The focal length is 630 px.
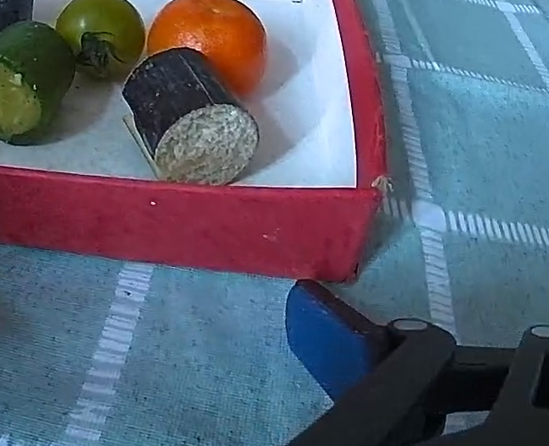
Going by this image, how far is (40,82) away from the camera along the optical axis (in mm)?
190

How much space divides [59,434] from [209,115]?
9.6 cm

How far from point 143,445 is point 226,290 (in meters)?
0.052

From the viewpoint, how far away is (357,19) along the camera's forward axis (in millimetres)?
233

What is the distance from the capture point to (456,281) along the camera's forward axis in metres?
0.192

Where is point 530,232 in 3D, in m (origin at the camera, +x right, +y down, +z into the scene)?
(0.093, 0.006, 0.215)

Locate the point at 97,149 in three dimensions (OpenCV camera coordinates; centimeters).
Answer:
(-5.9, -2.5, 20.6)

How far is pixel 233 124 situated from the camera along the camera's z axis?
185 mm

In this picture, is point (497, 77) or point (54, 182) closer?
point (54, 182)

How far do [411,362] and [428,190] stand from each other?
0.141 meters

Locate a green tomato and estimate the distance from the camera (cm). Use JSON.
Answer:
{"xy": [102, 24], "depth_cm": 21.7}

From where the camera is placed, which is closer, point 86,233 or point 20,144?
point 86,233

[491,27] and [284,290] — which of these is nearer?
[284,290]

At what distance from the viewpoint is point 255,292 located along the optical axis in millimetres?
176

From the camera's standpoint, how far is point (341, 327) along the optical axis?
12.0 centimetres

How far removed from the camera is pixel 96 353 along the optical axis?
0.496 feet

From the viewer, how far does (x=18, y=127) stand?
0.192 m

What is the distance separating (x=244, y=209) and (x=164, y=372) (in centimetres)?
4.5

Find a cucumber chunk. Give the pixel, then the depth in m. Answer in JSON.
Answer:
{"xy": [19, 83], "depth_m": 0.186}
